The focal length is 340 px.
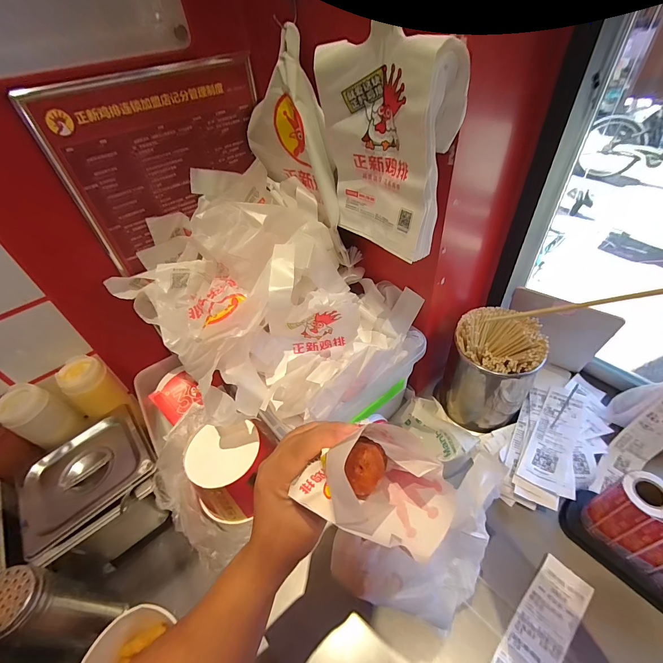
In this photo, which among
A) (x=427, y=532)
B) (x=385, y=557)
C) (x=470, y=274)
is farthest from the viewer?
(x=470, y=274)

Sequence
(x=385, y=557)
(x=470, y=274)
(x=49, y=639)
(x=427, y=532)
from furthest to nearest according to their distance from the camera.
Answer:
(x=470, y=274) → (x=49, y=639) → (x=385, y=557) → (x=427, y=532)

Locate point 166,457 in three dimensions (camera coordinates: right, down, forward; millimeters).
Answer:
(-237, 182, 483)

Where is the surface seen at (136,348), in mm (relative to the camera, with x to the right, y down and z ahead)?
(-369, 33, 637)

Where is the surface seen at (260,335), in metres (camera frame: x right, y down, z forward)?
(-0.108, 0.006, 0.507)

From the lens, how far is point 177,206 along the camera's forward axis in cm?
53.0

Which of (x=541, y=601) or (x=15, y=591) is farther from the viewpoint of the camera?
(x=541, y=601)

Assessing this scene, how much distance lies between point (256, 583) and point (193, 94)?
583 mm

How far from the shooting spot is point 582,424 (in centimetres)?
53.3

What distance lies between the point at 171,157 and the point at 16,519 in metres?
0.557

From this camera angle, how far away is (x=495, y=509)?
49.6 centimetres

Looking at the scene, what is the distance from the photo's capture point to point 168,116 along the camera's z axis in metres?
0.462

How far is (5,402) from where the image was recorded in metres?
0.507

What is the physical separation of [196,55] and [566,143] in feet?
1.656

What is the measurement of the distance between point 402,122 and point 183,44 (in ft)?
1.098

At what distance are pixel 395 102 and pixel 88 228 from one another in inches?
17.82

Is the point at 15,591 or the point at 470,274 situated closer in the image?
the point at 15,591

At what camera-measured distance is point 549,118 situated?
0.426 metres

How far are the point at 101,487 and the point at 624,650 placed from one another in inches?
27.62

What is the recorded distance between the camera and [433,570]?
1.231ft

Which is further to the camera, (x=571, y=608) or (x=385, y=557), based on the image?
(x=571, y=608)

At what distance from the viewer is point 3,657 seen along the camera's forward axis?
354 millimetres

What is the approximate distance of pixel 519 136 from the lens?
0.455 meters
